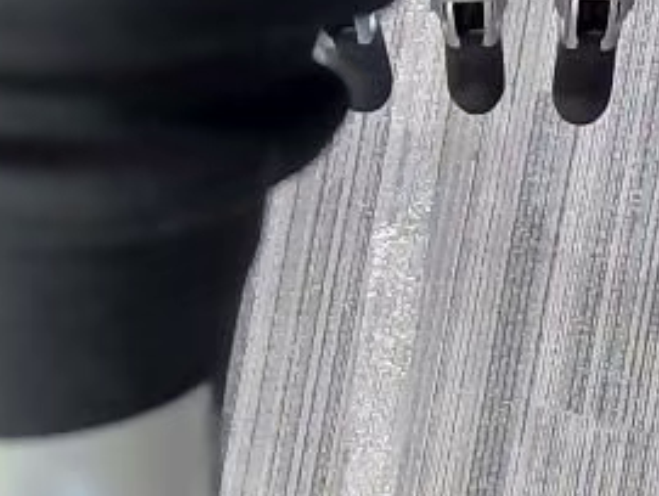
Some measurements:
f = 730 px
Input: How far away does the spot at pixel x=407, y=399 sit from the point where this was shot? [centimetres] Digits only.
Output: 63.3
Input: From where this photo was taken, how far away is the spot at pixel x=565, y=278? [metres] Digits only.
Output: 0.571
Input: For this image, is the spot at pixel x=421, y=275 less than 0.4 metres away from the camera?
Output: No
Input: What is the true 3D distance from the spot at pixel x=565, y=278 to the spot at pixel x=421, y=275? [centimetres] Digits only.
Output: 12.2
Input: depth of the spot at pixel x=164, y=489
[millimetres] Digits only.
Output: 73
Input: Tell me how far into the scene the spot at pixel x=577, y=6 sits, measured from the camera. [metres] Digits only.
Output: 0.145
